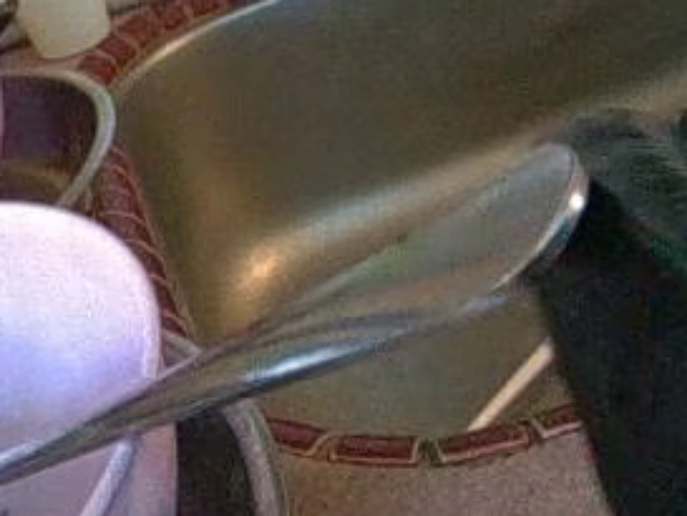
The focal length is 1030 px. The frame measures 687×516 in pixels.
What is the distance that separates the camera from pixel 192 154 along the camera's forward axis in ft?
1.51

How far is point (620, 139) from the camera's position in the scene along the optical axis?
0.10 m

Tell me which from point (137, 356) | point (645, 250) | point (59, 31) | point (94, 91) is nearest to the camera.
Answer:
point (645, 250)

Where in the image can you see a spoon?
[371, 303]

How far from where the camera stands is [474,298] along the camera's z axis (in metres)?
0.09

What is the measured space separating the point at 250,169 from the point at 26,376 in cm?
30.9

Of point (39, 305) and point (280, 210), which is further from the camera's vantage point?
point (280, 210)

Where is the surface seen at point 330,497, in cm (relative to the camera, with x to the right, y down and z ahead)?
(-0.3, 4.6, 20.6)

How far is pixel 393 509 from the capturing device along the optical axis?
0.20 m

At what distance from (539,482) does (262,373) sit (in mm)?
112

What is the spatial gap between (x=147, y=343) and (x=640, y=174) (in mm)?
93

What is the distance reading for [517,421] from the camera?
0.21 m

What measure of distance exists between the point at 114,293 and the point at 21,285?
0.096ft

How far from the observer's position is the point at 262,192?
19.72 inches

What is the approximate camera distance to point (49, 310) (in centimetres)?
18.8

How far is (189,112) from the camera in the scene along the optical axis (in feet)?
1.52

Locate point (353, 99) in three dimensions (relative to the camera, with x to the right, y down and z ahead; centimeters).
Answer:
(0.4, -7.9, 50.8)

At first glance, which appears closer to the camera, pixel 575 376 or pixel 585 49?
pixel 575 376
